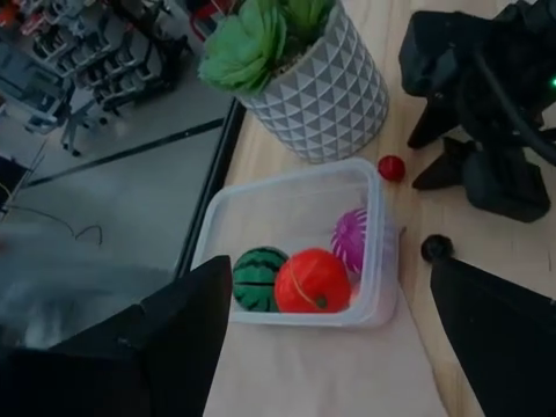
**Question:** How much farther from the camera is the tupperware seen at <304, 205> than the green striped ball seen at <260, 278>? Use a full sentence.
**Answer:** The front-to-back separation from the green striped ball seen at <260, 278> back to the tupperware seen at <304, 205> is 91 mm.

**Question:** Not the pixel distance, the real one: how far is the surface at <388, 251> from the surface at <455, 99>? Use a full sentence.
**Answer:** distance from the surface at <388, 251> to the surface at <455, 99> is roughly 118 mm

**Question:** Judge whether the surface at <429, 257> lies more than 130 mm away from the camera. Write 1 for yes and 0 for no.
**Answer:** 1

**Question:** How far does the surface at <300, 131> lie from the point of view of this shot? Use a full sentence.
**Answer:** The surface at <300, 131> sits 374 mm from the camera.

